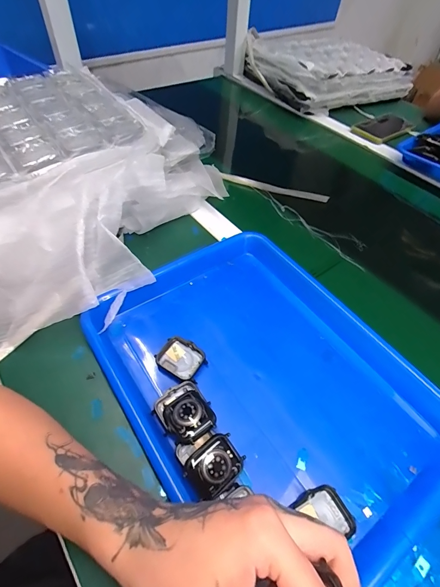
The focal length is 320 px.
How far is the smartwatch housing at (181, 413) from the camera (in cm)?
28.8
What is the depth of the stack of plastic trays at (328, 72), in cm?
84.7
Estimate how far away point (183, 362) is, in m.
0.325
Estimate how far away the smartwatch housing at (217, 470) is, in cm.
26.5
